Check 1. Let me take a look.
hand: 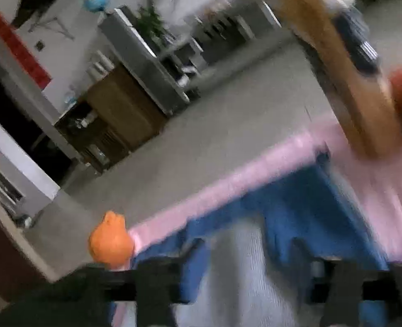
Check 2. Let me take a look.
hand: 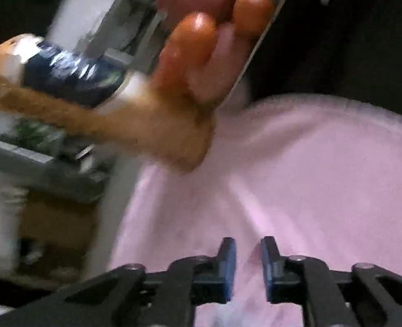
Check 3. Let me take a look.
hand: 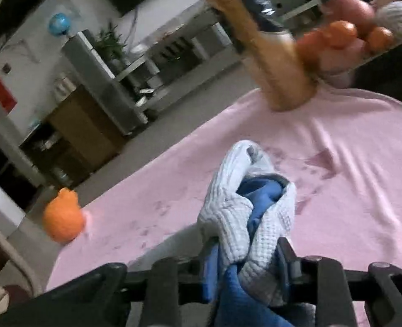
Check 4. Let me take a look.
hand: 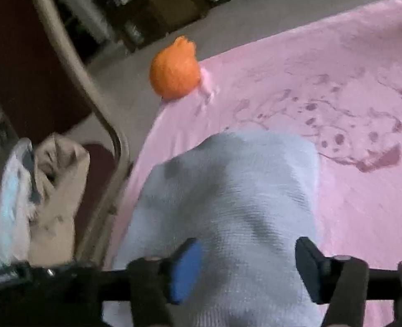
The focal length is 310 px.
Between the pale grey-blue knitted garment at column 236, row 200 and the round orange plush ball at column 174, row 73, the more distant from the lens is the round orange plush ball.
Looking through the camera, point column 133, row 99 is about 185 cm away.
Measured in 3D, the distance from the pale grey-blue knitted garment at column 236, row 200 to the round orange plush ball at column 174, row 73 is 36 cm.
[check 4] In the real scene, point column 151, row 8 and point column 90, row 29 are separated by 138 cm, point to point.
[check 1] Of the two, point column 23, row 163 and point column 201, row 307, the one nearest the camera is point column 201, row 307.
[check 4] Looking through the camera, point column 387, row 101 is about 31 cm away.
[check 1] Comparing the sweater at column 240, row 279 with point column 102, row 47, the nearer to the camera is the sweater at column 240, row 279.
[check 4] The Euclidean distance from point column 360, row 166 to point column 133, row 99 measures 172 cm.
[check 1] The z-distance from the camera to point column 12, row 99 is 315 cm.
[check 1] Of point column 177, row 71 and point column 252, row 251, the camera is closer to point column 252, row 251.
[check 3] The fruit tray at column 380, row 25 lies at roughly 36 cm from the camera.
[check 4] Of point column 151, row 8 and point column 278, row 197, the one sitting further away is point column 151, row 8.
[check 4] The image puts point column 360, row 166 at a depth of 28 cm.
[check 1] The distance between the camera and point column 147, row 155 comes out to 227 cm.
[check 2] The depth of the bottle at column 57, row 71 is 25 cm.
